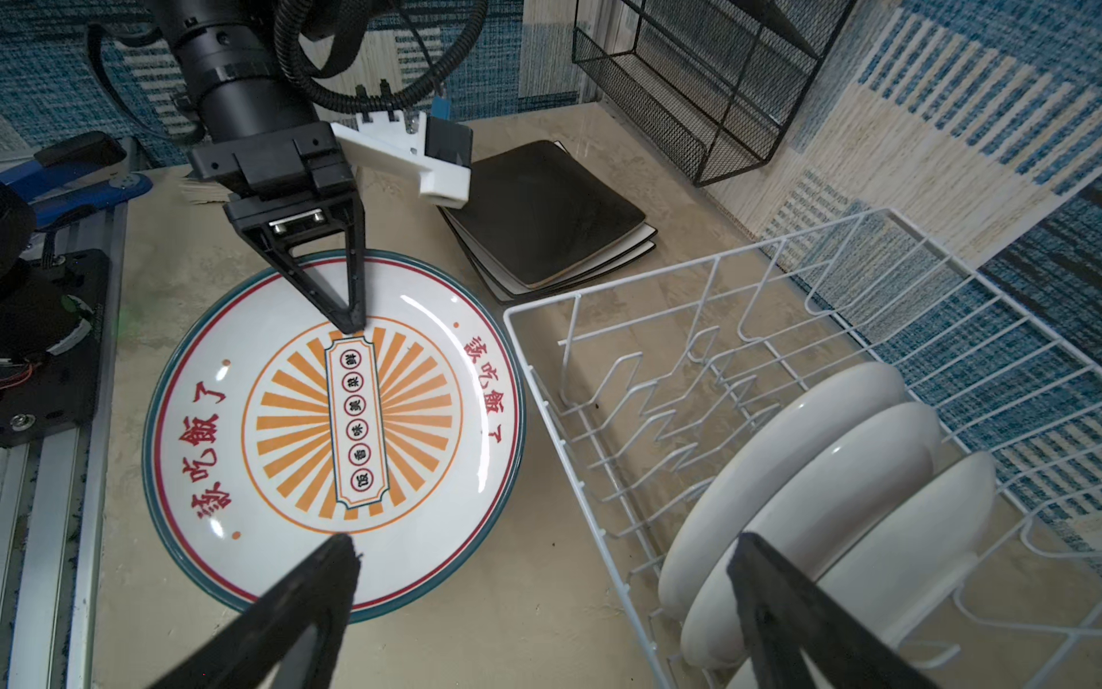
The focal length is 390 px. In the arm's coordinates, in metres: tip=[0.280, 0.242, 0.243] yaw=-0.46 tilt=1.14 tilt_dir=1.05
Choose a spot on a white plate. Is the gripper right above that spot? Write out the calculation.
White plate: pixel (866, 388)
Spot straight below the gripper: (499, 629)
Gap right in the image ≈ 0.170 m
Gap up in the image ≈ 0.081 m
Image right, in the arm's axes = (cos(yaw), sin(yaw)) = (cos(-0.46), sin(-0.46)) = (0.896, -0.444)
Image up, in the arm's axes = (-sin(yaw), cos(yaw)) = (0.444, 0.896)
Move = gap right × image right + gap up × image up = 0.170 × (0.896, -0.444) + 0.081 × (0.444, 0.896) = (0.188, -0.003) m
Goal = tip + move = (0.280, 0.242) + (0.188, -0.003) = (0.468, 0.239) m
Distance to move = √(0.188² + (-0.003)²) = 0.188 m
Lined up (within 0.02 m)? 0.188 ≥ 0.02, so no
